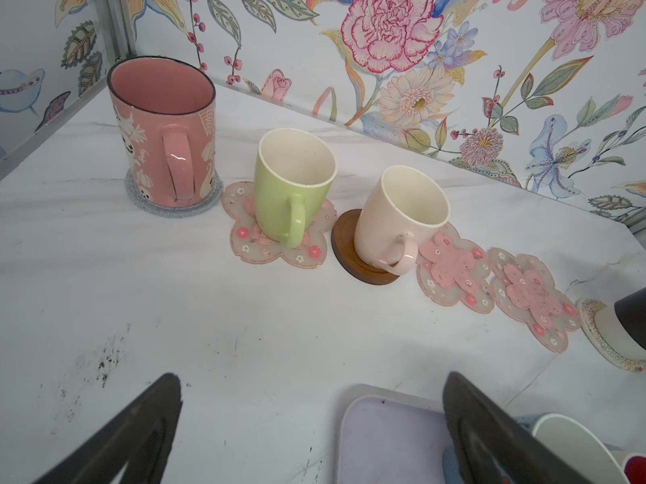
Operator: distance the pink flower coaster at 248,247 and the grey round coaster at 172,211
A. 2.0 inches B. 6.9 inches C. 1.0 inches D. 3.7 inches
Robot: D
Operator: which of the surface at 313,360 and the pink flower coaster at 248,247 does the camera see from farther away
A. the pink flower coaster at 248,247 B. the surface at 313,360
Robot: A
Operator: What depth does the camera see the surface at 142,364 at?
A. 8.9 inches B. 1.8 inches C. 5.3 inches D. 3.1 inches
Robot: A
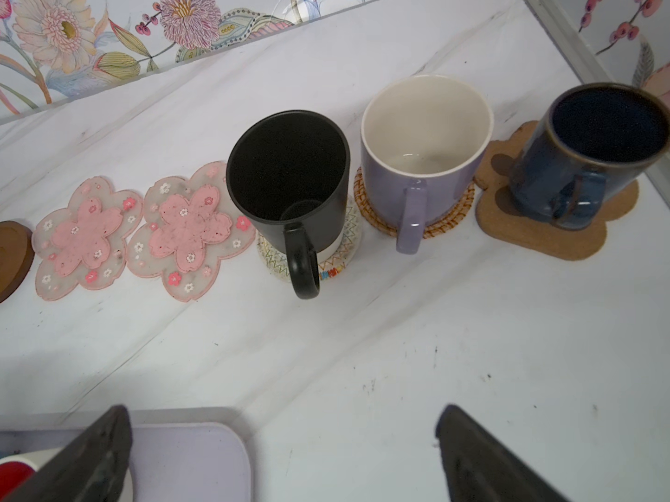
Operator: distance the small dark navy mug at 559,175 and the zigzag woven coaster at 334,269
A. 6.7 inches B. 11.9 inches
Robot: A
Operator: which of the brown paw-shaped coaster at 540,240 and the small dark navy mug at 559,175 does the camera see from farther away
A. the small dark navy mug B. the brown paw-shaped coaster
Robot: B
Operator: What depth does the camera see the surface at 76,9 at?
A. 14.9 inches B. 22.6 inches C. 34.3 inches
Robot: A
